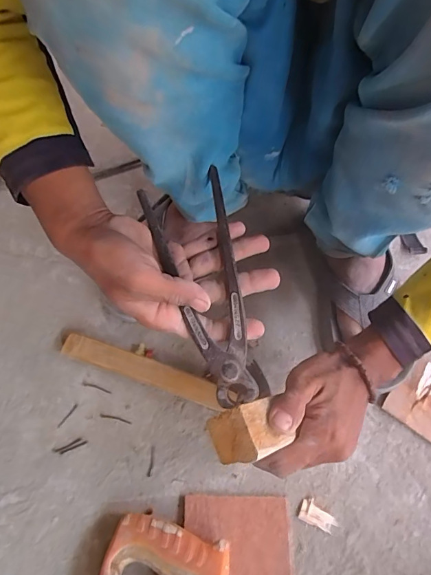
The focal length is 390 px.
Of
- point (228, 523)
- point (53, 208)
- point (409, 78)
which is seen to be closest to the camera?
point (409, 78)

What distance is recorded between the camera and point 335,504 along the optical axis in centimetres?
40.3

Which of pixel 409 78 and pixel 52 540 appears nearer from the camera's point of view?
pixel 409 78

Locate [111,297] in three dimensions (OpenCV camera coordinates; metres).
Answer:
(-0.078, 0.007, 0.286)

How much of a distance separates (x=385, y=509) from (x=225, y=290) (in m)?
0.293

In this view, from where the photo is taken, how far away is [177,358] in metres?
0.467

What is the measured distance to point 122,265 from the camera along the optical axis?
274mm

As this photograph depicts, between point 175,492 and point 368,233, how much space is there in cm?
31.4

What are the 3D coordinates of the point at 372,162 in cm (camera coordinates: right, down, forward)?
(9.7, -7.7, 24.2)

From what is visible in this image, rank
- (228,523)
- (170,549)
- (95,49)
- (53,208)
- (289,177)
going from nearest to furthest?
(95,49) → (53,208) → (170,549) → (228,523) → (289,177)

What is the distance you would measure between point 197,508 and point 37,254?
376mm

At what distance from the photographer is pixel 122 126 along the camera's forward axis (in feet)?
0.859

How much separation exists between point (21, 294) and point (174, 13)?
415 mm

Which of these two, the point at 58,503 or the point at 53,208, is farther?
the point at 58,503

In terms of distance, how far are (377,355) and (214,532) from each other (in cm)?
23.1

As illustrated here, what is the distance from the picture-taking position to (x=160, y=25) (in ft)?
0.595

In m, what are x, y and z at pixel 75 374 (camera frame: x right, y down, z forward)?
(-0.165, 0.102, 0.451)

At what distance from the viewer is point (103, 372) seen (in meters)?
0.453

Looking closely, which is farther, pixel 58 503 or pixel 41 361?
pixel 41 361

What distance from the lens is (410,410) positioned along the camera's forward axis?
1.459 feet

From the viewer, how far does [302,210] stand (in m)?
0.572

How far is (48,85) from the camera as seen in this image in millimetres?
320

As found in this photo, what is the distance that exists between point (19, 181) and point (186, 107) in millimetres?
153
